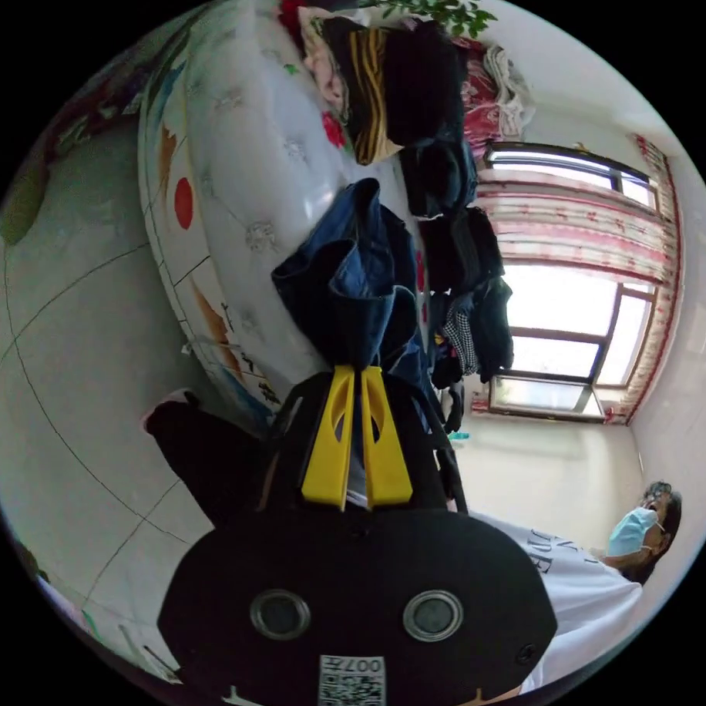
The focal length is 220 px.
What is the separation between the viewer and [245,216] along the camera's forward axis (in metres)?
0.274

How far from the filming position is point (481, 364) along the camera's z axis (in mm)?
1100

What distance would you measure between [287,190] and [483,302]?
1.034 metres

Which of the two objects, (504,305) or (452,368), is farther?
(452,368)

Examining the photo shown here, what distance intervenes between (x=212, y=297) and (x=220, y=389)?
1.746 ft

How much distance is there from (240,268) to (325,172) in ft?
0.807

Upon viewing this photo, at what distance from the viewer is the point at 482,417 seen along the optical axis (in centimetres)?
317.1

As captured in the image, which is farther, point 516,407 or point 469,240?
point 516,407

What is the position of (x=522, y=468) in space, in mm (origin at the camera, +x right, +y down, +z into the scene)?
(2460, 1657, 2258)

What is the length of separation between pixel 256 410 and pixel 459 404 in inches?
50.23

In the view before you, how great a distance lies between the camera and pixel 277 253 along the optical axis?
30.6cm

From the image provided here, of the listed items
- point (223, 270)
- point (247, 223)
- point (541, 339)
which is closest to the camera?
point (247, 223)

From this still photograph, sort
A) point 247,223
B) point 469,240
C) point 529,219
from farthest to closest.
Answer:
point 529,219
point 469,240
point 247,223

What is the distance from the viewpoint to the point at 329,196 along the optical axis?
1.168 ft

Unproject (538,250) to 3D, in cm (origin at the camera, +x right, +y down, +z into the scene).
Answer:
(217.1, -126.7, 182.3)

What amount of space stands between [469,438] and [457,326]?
9.259 ft

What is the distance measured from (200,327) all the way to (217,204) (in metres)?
0.462

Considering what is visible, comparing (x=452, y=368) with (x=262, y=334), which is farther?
(x=452, y=368)

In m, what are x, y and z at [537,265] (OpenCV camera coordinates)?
(2.233, -1.115, 1.936)

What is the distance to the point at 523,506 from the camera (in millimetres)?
1839

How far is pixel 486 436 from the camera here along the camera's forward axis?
289.3 centimetres

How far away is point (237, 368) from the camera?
0.587 metres

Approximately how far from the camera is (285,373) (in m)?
0.419
